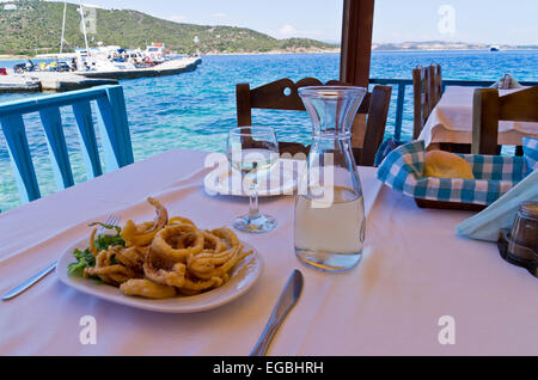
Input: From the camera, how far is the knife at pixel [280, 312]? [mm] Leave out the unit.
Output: 460
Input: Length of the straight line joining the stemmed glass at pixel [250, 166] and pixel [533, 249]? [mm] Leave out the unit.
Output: 372
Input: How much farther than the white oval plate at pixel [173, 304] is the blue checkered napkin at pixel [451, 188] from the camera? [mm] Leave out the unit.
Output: 234
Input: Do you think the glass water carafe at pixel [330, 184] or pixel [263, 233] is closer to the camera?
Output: glass water carafe at pixel [330, 184]
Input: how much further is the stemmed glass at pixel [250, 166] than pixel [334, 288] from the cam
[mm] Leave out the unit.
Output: 117
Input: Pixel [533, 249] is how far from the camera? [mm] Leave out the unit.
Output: 523
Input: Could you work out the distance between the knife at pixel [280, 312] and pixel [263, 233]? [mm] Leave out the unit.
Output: 195
